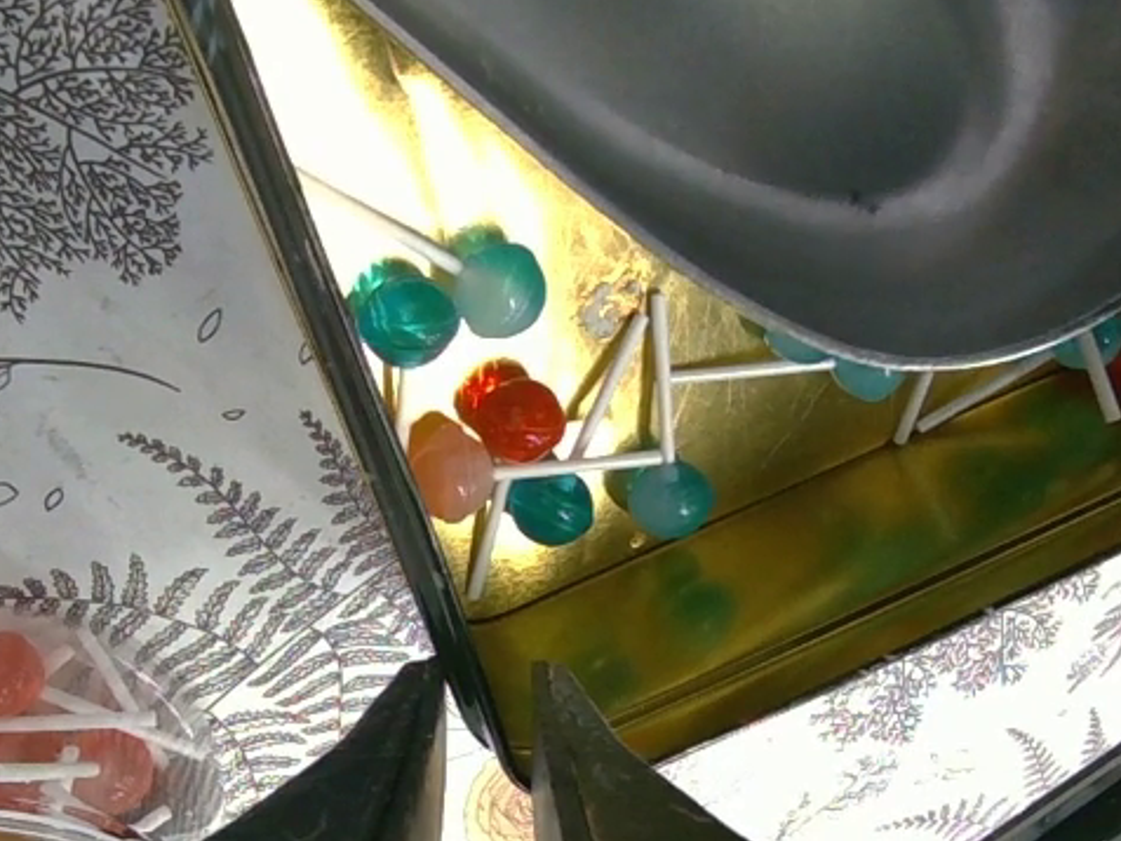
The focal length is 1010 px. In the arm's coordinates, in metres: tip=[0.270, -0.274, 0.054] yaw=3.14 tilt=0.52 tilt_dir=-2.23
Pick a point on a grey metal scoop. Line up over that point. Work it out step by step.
Grey metal scoop: pixel (898, 156)
Where the gripper would land: (416, 557)
Gap right in the picture: about 0.067 m
Gap up in the picture: about 0.070 m
Picture right, in the arm's axes = (cos(yaw), sin(yaw)) = (cos(3.14), sin(3.14)) = (-1.000, 0.002)
Picture up, in the arm's axes = (-sin(yaw), cos(yaw)) = (-0.002, -1.000)
Move = gap right * picture right + gap up * picture up = 0.067 * (-1.000, 0.002) + 0.070 * (-0.002, -1.000) = (-0.067, -0.070) m
Target = tip + move = (0.270, -0.274) + (-0.067, -0.070) = (0.203, -0.344) m
Distance to move = sqrt((-0.067)^2 + (-0.070)^2) = 0.097 m
Lined up to begin with (within 0.02 m)? 0.097 >= 0.02, so no
